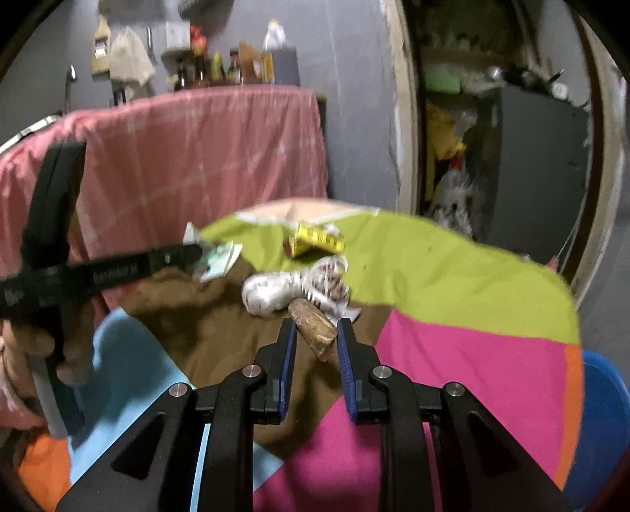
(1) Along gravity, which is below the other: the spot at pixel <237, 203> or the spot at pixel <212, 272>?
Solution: spot at pixel <237, 203>
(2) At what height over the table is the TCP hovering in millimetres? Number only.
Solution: 43
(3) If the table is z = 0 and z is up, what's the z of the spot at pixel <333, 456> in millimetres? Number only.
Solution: 0
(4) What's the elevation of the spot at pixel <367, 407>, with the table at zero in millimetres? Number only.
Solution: 72
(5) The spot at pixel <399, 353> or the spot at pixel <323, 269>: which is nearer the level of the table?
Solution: spot at pixel <399, 353>
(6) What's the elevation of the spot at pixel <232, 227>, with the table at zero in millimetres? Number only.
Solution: 18
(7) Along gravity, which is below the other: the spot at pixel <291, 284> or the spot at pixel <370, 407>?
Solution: spot at pixel <291, 284>
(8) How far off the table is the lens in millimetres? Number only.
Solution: 145
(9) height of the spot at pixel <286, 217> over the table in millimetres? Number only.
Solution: 16
